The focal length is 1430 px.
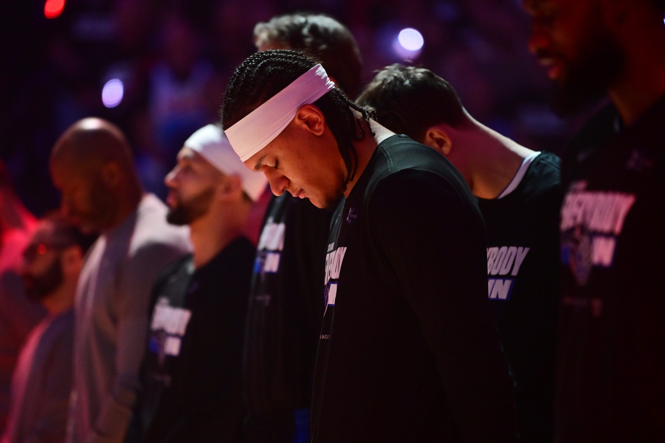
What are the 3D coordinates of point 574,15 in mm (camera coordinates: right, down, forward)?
(542, -461, 3211)

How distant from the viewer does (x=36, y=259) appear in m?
8.86

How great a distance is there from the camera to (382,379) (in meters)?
3.12

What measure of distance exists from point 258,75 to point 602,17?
95cm

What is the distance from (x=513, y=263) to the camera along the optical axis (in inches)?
162

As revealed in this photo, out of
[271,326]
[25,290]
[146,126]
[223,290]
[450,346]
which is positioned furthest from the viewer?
[146,126]

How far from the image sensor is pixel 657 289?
2859mm

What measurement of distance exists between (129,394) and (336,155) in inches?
136

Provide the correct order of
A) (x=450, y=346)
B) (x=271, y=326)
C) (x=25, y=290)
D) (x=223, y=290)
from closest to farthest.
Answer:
1. (x=450, y=346)
2. (x=271, y=326)
3. (x=223, y=290)
4. (x=25, y=290)

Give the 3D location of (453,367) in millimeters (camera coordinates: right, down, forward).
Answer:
(247, 297, 2920)

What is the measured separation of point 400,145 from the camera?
3400 millimetres

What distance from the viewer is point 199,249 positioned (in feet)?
22.1

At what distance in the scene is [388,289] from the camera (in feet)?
10.4

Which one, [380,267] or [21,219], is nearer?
[380,267]

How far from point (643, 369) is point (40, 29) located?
33.3ft

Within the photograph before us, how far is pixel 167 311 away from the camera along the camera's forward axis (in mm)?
6508

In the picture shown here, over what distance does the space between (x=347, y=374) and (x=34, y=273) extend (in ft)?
19.3

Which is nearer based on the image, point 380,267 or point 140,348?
point 380,267

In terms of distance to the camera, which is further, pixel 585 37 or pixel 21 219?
pixel 21 219

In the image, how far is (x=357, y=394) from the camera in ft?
10.4

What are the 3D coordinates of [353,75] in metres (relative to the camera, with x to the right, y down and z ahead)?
(0.08, -0.55, 5.40)

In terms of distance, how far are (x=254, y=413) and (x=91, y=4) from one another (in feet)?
27.4

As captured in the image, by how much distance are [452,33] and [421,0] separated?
0.35 meters
